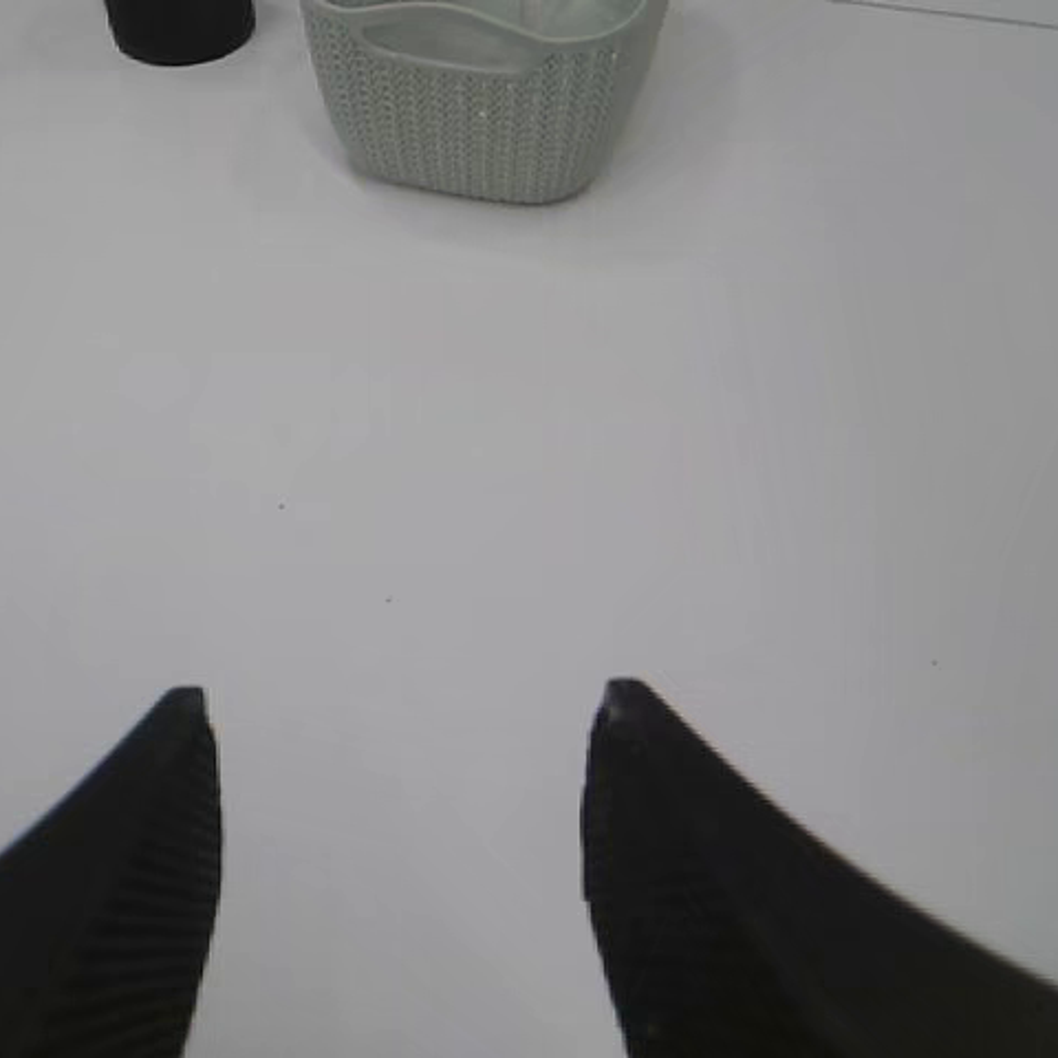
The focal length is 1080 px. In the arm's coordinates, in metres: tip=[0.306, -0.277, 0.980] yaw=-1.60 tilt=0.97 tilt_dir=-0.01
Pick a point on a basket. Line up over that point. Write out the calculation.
Basket: at (481, 98)
Where the gripper would land: (400, 978)
Error right in the picture ≈ 0.038 m
Error up in the picture ≈ 0.331 m
Picture right, in the arm's axes = (cos(yaw), sin(yaw)) = (cos(-1.60), sin(-1.60)) = (-0.029, -1.000)
Picture up, in the arm's axes = (-sin(yaw), cos(yaw)) = (1.000, -0.029)
Move = error right · picture right + error up · picture up = 0.038 · (-0.029, -1.000) + 0.331 · (1.000, -0.029) = (0.330, -0.048) m
Goal = tip + move = (0.306, -0.277) + (0.330, -0.048) = (0.636, -0.325) m
Distance to move = √(0.330² + (-0.048)²) = 0.333 m
Lined up already (within 0.02 m)? 0.333 ≥ 0.02, so no
